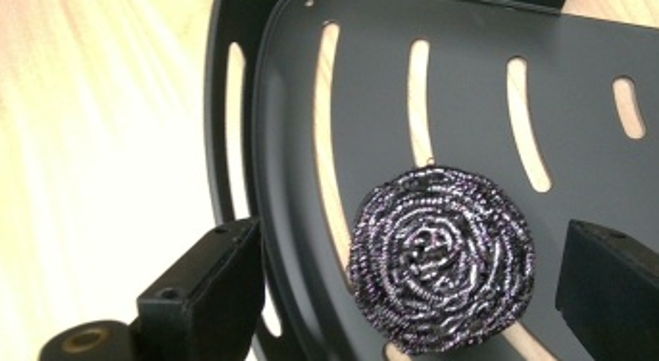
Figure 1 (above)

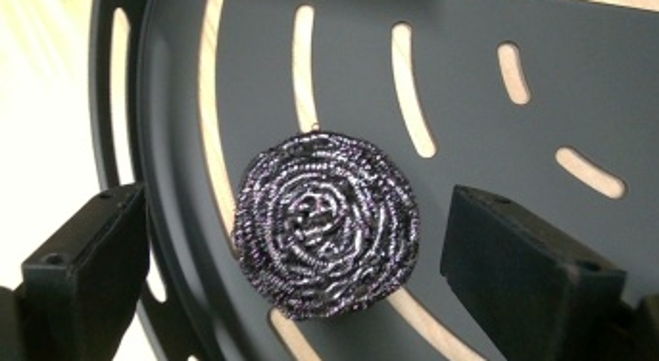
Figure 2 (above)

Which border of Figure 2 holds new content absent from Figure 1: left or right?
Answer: Right.
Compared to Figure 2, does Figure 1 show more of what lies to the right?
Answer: No.
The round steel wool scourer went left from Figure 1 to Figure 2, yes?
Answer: Yes.
